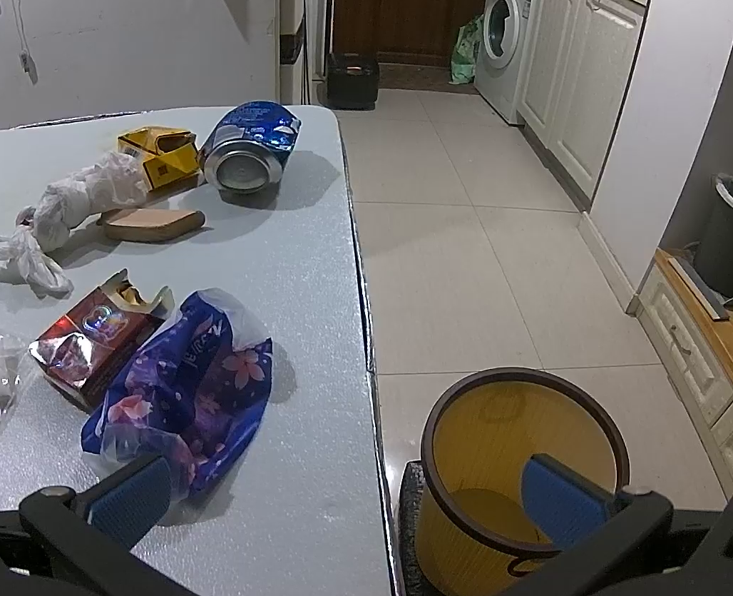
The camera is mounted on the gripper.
Please report the distance between the lens and the blue flowered wrapper at (190,392). (Unit: inches) Leave out the unit.
Answer:
10.6
I want the one farther from the camera, the crumpled white bag at (76,203) or the yellow carton at (157,156).
Answer:
yellow carton
Is the red foil box at (90,338) more remote from the camera than the pale table at (291,270)?
Answer:
nope
nearer the camera? the spot at (541,591) or the blue can at (250,148)
Answer:
spot at (541,591)
Relative to the camera, is the spot at (503,462) farther off than the spot at (517,102)?
Answer:
nope
Quick one: depth of the spot at (413,258)? (Unit: inches) Leave out the unit.
Answer:
65.1
What's the depth of the spot at (515,241) in this frame? (Unit: inches) Leave out the unit.
Answer:
69.8
The blue flowered wrapper at (190,392) and the red foil box at (90,338): distance? (Unit: inches) Leave out the unit.
Answer:
3.1
